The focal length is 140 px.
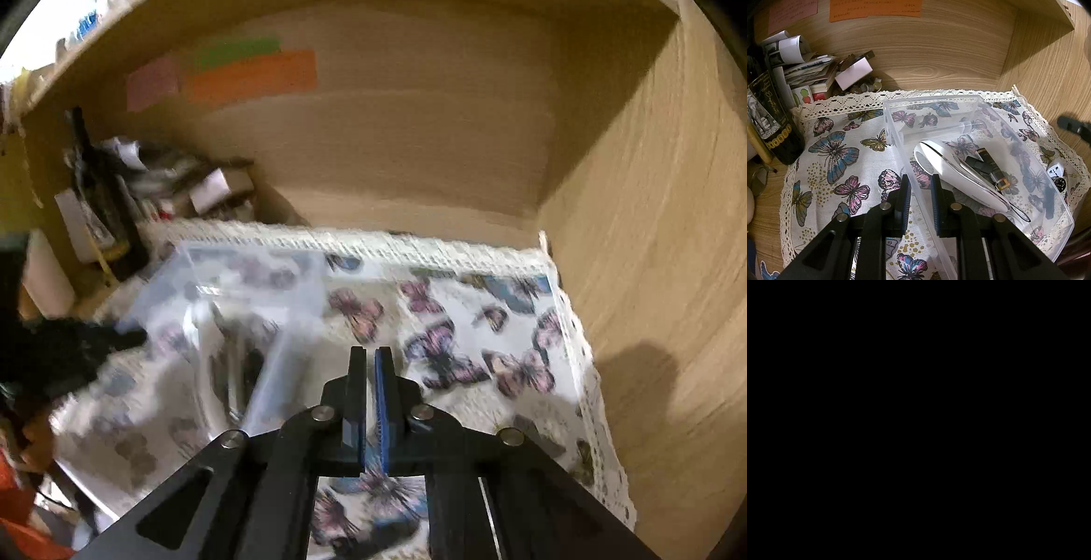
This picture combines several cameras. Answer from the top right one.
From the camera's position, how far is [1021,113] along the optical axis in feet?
1.155

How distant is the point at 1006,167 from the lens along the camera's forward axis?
214mm

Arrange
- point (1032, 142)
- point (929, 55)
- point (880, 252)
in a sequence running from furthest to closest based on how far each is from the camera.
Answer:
point (929, 55) → point (1032, 142) → point (880, 252)

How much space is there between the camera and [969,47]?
1.079 ft

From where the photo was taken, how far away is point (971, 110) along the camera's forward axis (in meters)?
0.239

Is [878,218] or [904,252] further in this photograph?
[904,252]

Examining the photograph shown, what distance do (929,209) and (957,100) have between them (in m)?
0.162

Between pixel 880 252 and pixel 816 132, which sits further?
pixel 816 132

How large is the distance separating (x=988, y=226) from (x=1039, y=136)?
38.7 centimetres

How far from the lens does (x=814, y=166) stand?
0.577ft

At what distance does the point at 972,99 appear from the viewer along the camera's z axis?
8.71 inches

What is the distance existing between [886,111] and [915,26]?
25.2 centimetres

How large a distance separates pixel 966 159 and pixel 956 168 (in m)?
0.062

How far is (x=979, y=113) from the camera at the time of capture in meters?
0.237

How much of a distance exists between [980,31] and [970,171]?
0.393 m

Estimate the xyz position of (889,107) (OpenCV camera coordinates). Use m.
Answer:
(-0.037, -0.042, 0.179)

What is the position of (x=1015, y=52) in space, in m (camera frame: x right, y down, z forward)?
(0.315, -0.289, 0.321)

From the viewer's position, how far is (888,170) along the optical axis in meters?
0.192

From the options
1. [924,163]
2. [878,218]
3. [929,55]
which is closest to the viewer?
[878,218]

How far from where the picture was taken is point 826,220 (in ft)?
0.417

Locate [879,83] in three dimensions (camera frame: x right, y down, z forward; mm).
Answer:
(-84, -120, 282)

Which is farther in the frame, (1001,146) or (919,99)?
(1001,146)

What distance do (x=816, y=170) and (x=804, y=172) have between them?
0.079 feet
